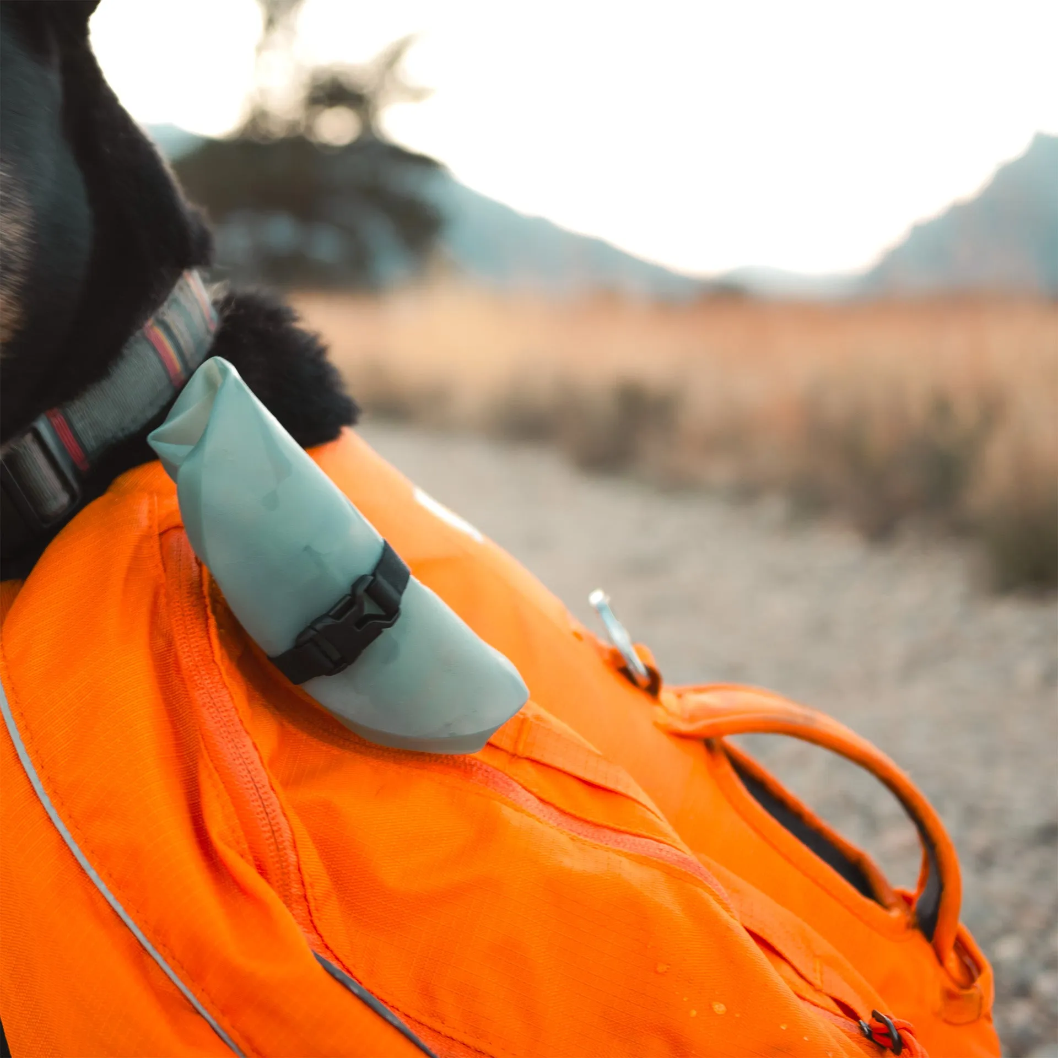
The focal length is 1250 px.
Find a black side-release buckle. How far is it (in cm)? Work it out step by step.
Pixel: (348, 623)
Endpoints: (290, 680), (406, 566)
Size in pixels = √((406 - 290)² + (680 - 566)²) = 163 px
Real size ≈ 5.5 cm
Depth = focal length × real size / size in pixels = 1250 × 5.5 / 163 = 42.2 cm
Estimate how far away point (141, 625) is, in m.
0.429
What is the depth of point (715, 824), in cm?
51.5
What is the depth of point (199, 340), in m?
0.497
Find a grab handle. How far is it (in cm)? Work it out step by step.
Pixel: (845, 743)
Endpoints: (667, 687), (961, 885)
Size in pixels = √((961 - 667)² + (885 - 687)²) = 354 px
Real size ≈ 15.4 cm
Depth = focal length × real size / size in pixels = 1250 × 15.4 / 354 = 54.4 cm
